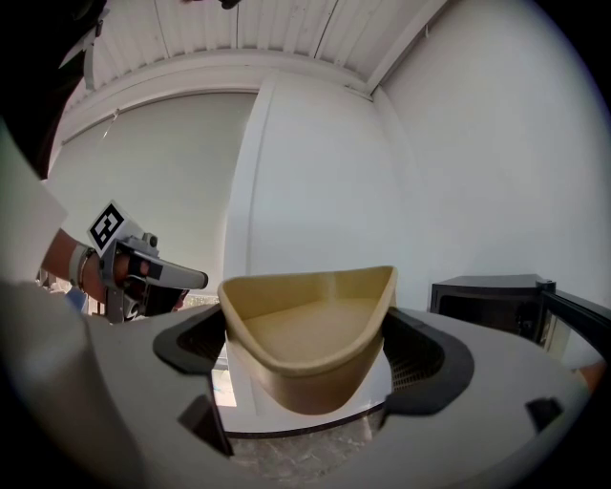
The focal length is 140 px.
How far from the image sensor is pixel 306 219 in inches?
25.94

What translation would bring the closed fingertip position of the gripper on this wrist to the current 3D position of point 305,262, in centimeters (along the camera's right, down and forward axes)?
(0.3, 4.4, 52.1)

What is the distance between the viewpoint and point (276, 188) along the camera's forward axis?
2.108 ft

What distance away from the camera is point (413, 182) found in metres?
0.774

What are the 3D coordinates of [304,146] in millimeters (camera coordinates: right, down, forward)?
(-11, -519, 717)

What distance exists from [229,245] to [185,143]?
841 mm

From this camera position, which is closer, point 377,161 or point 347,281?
point 347,281

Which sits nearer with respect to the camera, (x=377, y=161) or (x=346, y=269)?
(x=346, y=269)

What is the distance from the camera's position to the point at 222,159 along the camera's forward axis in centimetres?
74.5

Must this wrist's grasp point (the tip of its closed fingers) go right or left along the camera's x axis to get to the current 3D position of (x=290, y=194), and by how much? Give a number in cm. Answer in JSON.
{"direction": "left", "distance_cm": 6.5}

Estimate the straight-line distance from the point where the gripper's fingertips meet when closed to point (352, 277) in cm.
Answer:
8.8

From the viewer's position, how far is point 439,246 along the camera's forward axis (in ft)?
2.091

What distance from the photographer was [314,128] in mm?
758

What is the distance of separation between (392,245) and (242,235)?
80.1cm

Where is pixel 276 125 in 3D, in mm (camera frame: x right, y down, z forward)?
(-171, -663, 696)

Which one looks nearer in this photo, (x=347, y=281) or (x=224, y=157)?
(x=347, y=281)

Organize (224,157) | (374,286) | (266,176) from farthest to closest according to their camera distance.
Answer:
(224,157), (266,176), (374,286)

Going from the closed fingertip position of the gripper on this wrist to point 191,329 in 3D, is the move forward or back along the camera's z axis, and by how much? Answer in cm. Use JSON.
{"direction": "back", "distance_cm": 5.0}

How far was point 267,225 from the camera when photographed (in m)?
0.609

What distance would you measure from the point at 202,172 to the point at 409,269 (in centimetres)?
138.8

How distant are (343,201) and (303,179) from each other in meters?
0.236

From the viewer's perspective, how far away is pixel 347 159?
2.556ft

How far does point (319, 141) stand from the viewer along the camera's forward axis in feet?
2.456

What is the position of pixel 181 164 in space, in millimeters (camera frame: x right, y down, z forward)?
(-771, -469, 669)

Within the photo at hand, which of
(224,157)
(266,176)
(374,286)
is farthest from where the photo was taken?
(224,157)

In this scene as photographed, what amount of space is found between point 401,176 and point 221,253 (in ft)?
4.047

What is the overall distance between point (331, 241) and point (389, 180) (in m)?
0.621
